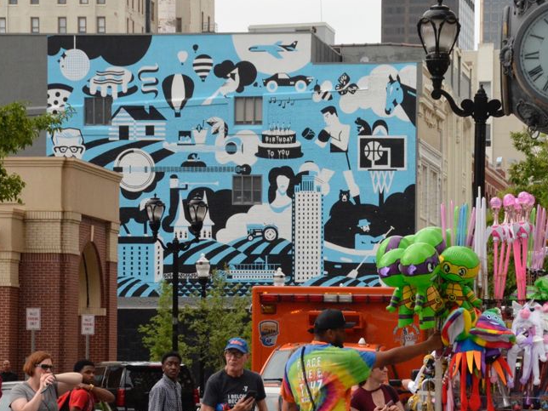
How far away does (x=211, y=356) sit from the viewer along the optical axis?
74577mm

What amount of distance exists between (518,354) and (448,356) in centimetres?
50

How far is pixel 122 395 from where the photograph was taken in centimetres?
3035

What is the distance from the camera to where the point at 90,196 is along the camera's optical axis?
5216 centimetres

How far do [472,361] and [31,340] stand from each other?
41.6 meters

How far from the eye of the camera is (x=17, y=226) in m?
49.4

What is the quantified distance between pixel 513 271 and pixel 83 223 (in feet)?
137

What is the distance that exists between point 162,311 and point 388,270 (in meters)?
68.1

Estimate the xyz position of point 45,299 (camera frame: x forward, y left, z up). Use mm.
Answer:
(49628, 7217, -2958)

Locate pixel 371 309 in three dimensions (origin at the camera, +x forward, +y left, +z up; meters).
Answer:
(22.95, -1.43, -1.52)

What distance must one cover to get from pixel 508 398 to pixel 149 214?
26.8 m

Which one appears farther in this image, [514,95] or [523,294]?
[514,95]

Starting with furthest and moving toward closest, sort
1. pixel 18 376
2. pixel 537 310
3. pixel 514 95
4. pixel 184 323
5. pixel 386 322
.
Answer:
pixel 184 323
pixel 18 376
pixel 386 322
pixel 514 95
pixel 537 310

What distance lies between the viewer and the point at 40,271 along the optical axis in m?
49.9

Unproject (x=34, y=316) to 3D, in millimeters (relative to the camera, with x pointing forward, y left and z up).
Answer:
(38695, 5899, -2726)

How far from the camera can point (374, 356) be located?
10504 millimetres

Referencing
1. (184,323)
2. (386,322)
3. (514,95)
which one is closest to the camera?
(514,95)

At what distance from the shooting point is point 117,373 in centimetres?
3104

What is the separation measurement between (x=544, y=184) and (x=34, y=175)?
16179mm

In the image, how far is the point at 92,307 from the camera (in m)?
53.7

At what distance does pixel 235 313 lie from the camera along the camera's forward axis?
7413cm

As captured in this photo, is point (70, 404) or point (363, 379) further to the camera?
point (70, 404)

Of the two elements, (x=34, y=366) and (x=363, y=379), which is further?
(x=34, y=366)
